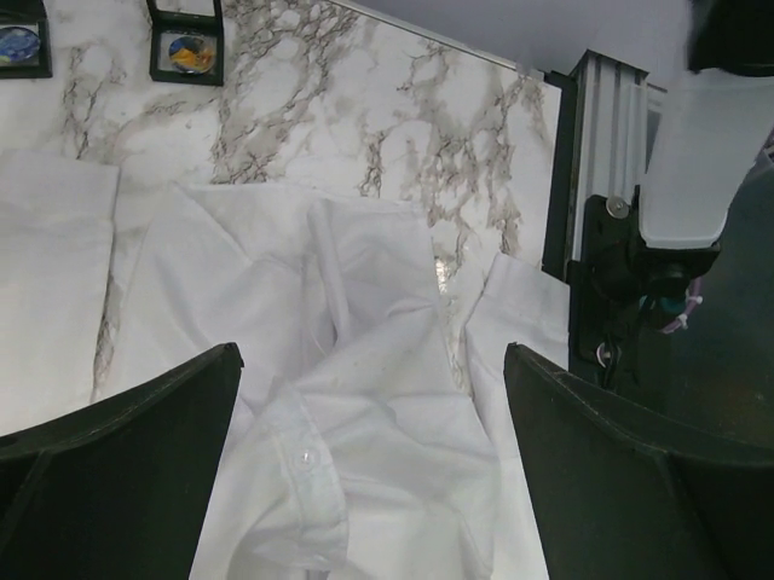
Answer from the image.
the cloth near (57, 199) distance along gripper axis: 24.7 cm.
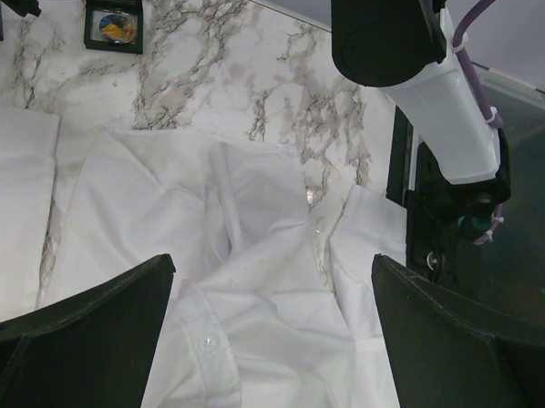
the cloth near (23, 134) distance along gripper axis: 24.8 cm.
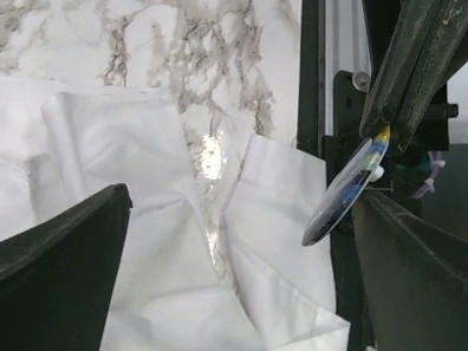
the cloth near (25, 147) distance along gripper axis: 16.9 cm.
